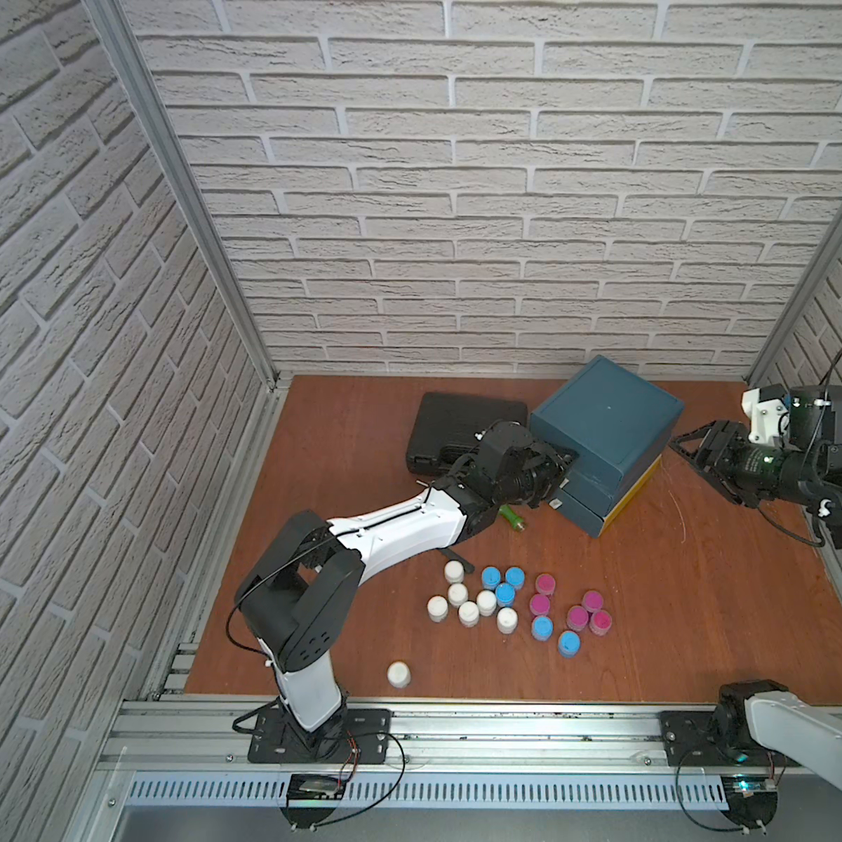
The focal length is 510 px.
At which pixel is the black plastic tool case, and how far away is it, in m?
(433, 419), 1.088 m
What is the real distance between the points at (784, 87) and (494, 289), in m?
0.584
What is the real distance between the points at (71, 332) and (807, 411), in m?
0.878
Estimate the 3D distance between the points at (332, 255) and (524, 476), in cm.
62.3
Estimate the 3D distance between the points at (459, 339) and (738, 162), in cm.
64.2
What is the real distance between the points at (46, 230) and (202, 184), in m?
0.353
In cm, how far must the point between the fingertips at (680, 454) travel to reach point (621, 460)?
12.4
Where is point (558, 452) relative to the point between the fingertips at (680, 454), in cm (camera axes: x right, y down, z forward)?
-14.7, 0.4, 13.2
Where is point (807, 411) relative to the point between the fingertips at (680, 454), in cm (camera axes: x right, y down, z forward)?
5.4, -5.3, -18.6
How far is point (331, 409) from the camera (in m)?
1.172
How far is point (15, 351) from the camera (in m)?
0.581
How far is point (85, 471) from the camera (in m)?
0.693
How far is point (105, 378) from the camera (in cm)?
72.4
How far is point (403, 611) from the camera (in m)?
0.874
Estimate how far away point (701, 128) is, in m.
0.837
